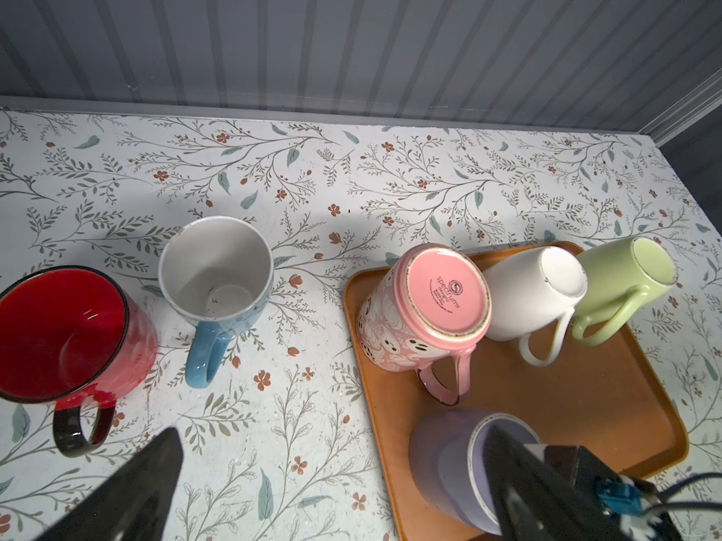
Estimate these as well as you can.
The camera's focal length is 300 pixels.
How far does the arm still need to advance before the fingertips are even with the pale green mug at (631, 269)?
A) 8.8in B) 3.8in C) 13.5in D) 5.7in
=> A
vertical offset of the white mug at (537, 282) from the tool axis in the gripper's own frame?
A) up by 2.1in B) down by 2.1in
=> B
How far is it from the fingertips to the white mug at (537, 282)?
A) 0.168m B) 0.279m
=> B
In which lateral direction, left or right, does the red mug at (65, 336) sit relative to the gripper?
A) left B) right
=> A
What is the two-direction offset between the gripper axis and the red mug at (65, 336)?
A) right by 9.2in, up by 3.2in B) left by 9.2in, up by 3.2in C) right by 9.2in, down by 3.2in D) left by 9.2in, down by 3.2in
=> D
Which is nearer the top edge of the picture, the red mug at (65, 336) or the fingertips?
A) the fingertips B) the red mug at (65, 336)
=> B
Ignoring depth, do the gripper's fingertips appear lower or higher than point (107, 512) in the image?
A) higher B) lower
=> A
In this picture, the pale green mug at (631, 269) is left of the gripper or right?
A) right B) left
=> A
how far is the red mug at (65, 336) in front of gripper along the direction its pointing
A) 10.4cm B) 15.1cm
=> B
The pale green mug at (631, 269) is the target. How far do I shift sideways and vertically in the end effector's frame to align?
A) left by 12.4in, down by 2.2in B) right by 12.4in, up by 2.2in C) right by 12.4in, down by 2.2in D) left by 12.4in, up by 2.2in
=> C
